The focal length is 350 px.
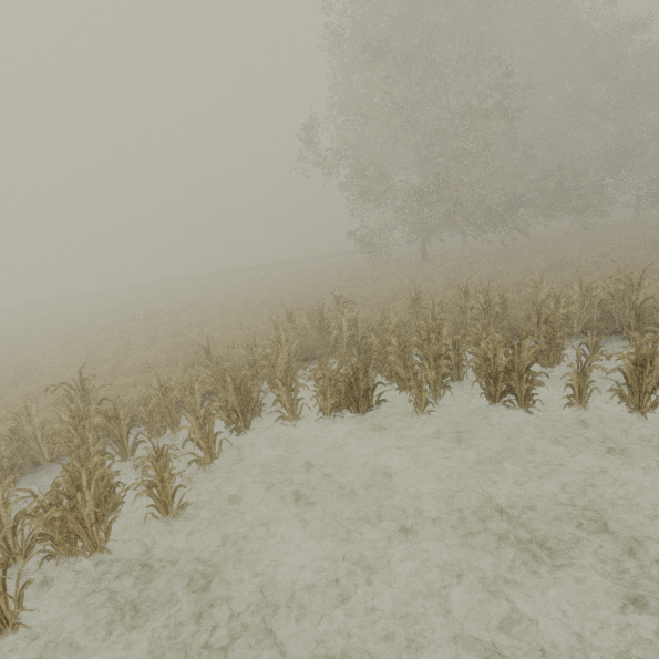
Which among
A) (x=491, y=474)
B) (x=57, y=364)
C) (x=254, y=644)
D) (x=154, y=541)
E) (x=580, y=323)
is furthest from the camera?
(x=57, y=364)

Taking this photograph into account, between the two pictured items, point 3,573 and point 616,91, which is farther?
point 616,91

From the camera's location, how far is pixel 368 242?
88.0 ft

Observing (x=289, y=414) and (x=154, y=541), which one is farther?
(x=289, y=414)

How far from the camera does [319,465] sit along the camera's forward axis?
718 cm

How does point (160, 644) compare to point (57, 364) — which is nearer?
point (160, 644)

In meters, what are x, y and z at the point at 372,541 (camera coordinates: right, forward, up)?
(0.65, 5.40, -3.23)

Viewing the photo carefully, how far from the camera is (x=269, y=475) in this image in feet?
23.1

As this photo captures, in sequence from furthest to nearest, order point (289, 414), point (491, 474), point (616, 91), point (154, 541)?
point (616, 91), point (289, 414), point (491, 474), point (154, 541)

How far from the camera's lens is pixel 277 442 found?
26.2 feet

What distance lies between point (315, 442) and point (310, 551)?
104 inches

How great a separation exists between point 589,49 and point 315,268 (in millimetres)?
23058

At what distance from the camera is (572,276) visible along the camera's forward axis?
50.3ft

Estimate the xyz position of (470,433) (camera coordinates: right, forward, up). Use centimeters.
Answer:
(291, 739, -217)

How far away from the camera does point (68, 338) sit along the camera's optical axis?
18745 mm

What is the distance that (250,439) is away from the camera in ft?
26.7

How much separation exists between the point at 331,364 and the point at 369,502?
3.69 meters

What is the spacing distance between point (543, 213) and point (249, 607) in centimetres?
2801

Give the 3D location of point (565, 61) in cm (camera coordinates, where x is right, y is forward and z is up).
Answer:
(1441, 2198, 1637)

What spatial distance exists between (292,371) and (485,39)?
18430 mm

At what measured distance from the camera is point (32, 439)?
7.48 metres
